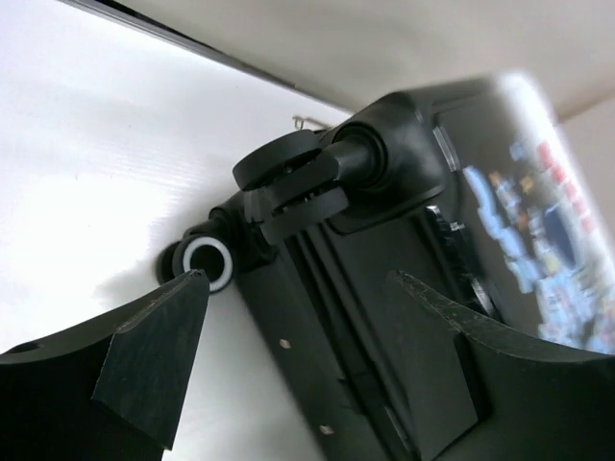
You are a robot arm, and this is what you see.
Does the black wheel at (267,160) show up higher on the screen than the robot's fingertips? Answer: Yes.
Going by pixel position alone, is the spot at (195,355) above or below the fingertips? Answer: Below.
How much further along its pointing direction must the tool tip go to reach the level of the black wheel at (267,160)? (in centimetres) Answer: 7.6 centimetres.
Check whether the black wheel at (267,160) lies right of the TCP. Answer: No.
